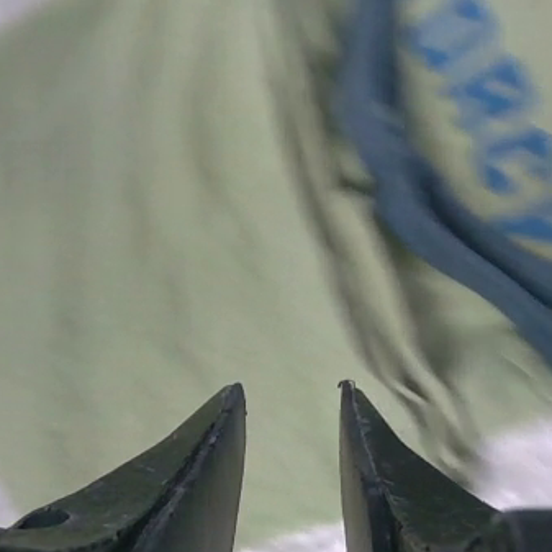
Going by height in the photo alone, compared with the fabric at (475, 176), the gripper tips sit lower.
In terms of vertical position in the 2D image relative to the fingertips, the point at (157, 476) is further down.
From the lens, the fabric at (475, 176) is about 233 mm away.
